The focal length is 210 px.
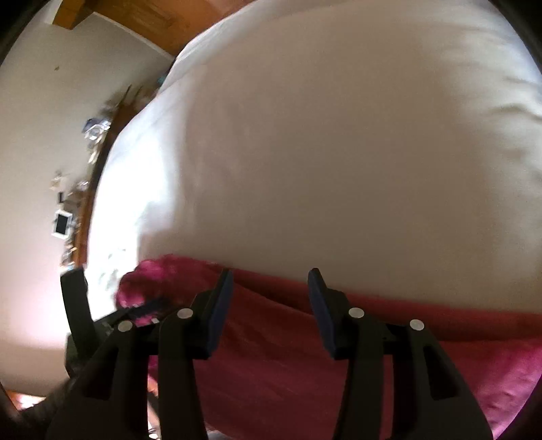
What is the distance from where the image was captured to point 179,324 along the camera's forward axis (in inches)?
2.72

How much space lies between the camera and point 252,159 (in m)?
0.221

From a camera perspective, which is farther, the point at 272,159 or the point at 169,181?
the point at 169,181

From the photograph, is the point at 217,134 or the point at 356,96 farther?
the point at 217,134

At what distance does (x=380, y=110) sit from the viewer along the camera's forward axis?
5.93 inches

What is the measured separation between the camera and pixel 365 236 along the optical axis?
15.1 centimetres

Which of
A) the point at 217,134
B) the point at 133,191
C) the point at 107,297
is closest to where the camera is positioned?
the point at 217,134

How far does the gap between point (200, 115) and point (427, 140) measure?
0.305m

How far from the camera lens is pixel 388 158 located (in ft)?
0.480

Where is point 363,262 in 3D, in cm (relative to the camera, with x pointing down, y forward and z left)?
(2.9, 14.8, -7.4)

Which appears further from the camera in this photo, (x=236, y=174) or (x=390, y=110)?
(x=236, y=174)

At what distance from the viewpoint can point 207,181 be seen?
25.8cm

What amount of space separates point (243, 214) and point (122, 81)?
10.580 ft

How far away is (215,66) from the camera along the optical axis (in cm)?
29.3

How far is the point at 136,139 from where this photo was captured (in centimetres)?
44.9

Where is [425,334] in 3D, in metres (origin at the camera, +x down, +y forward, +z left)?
(0.045, 0.059, -0.065)

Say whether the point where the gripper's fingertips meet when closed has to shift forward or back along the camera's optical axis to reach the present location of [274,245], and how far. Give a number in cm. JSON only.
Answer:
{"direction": "forward", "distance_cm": 6.2}

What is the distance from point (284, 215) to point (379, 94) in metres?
0.152

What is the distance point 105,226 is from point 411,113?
792mm

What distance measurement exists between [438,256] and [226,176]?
0.750ft

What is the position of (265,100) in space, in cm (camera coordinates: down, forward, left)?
(-14.9, 22.2, 0.3)

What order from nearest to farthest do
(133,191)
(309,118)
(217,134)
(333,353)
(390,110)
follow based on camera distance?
(333,353), (390,110), (309,118), (217,134), (133,191)

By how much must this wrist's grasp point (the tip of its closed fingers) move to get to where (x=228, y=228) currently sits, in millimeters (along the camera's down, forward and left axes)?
(-32, 96, 44)

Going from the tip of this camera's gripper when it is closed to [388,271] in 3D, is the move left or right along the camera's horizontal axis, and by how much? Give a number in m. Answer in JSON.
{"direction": "right", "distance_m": 0.089}

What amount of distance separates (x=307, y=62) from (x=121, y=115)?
228.2cm

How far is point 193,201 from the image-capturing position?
0.269 m

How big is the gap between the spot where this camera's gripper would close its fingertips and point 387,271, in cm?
8.9
